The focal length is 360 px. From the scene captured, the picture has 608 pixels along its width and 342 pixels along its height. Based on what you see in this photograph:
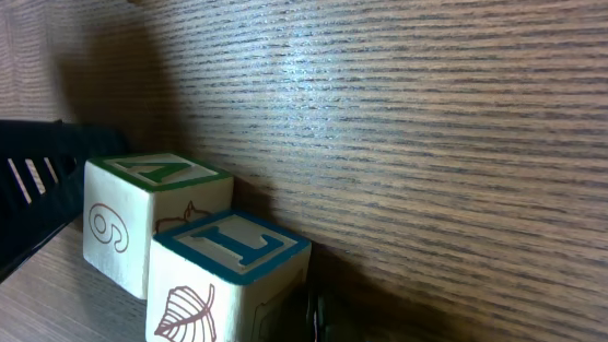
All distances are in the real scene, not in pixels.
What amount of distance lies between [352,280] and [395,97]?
48 mm

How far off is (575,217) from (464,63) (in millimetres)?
37

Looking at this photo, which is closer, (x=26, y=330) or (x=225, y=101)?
(x=225, y=101)

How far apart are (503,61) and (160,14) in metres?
0.103

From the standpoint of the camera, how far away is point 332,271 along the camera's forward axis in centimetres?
9.5

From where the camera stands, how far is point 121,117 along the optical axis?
0.441 ft

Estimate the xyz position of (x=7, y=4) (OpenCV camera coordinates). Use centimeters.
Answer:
(-13.8, -7.7, 16.8)

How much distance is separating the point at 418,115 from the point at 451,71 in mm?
11

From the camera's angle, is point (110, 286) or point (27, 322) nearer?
point (110, 286)

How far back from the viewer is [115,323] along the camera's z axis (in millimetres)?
157

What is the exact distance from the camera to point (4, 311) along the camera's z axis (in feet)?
0.731

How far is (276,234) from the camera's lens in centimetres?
9.8

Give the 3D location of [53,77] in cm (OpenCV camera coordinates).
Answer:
(-10.9, -4.1, 15.6)

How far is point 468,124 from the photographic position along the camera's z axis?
7.3 cm

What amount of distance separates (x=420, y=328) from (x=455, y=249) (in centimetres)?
2.2

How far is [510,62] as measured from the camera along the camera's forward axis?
0.068 meters

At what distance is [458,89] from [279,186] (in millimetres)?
53

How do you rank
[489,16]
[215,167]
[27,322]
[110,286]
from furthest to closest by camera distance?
[27,322], [110,286], [215,167], [489,16]

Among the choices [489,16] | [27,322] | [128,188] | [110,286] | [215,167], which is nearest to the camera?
[489,16]

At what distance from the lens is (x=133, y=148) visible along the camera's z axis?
13.3 cm

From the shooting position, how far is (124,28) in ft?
0.416

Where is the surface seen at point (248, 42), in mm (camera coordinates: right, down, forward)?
(-15, -36, 99)

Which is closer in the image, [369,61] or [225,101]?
[369,61]
